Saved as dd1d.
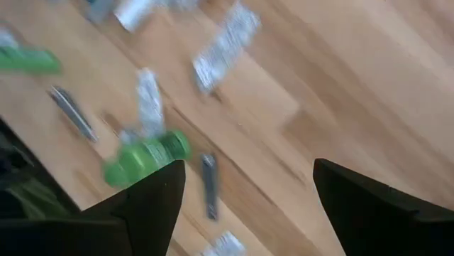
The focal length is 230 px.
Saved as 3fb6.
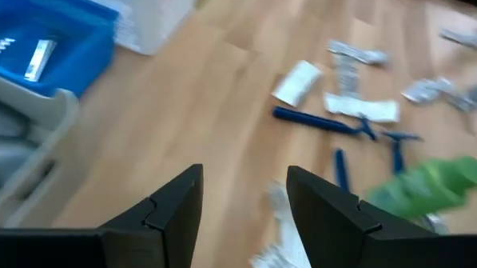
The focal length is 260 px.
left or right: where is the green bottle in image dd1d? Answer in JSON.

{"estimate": "left"}

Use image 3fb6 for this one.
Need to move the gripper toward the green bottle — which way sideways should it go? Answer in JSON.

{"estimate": "right"}

